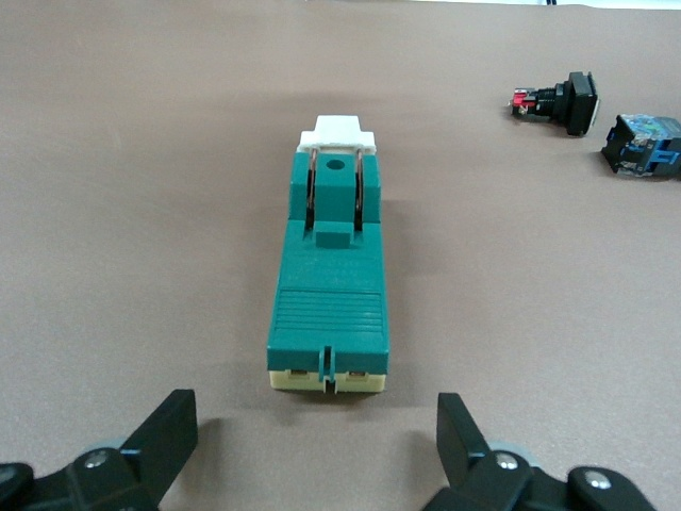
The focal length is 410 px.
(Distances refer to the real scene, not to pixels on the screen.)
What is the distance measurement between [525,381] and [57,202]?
0.27 meters

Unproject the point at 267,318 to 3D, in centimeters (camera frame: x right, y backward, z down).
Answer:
(-3.4, -18.7, 2.7)

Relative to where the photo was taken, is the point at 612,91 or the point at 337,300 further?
the point at 612,91

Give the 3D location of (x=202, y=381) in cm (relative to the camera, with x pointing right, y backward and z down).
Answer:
(-5.6, -16.3, 4.8)

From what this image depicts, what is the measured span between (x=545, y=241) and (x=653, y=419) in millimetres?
105

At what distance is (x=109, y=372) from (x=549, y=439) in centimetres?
17.3

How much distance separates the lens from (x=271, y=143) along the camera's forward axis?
29.9 centimetres

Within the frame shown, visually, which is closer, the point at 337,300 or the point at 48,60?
the point at 337,300

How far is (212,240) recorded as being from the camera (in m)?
0.22

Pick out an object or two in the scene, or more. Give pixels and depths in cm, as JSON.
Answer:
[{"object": "switch", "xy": [329, 289], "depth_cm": 16.1}]

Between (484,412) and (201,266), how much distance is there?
14.7cm

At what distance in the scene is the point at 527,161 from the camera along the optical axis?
0.977ft

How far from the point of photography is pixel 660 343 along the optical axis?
186 millimetres

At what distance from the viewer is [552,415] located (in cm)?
15.9

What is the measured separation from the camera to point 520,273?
21.5cm

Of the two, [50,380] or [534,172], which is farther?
[534,172]

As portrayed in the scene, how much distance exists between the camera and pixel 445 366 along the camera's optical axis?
173mm

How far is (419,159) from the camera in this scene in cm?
29.3
